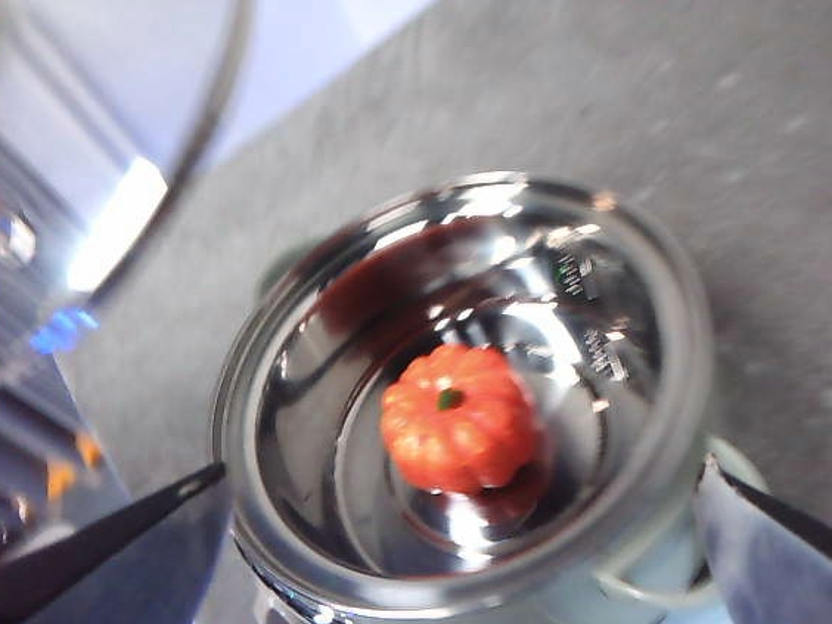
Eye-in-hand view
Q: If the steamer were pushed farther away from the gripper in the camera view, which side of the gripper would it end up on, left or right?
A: right
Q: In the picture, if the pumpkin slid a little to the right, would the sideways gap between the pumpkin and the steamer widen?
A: no
